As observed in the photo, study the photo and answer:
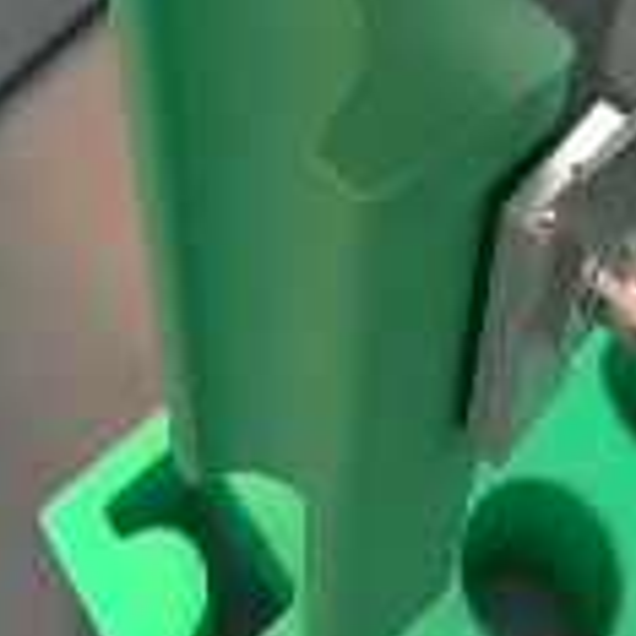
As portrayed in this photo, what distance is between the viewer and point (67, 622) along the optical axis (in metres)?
0.317

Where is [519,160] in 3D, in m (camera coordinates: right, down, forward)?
(0.026, -0.015, 0.111)

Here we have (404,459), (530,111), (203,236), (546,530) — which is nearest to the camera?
(530,111)

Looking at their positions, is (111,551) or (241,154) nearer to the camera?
(241,154)

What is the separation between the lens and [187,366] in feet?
0.554

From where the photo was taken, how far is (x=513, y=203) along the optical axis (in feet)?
0.356

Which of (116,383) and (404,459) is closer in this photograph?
(404,459)

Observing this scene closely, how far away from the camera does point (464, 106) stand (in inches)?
4.07

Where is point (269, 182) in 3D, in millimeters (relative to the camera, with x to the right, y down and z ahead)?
(-8, -16, 139)

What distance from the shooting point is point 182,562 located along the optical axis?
274mm

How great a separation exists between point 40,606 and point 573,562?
20.1cm

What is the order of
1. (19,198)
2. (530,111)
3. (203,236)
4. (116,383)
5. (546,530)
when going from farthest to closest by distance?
(19,198), (116,383), (546,530), (203,236), (530,111)

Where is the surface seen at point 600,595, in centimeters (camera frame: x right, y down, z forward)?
(9.8, 7.2, 28.7)

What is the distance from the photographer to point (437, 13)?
0.111 metres

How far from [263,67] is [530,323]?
0.048 m

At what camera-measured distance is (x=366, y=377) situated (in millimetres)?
114

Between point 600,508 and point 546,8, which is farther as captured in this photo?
point 546,8

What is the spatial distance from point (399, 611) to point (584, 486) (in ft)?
0.469

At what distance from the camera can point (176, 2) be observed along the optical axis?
129mm

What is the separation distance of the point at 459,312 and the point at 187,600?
17.4 cm

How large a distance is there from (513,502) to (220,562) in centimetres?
11.2

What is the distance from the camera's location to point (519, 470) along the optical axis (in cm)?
28.9

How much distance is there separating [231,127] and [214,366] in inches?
1.73
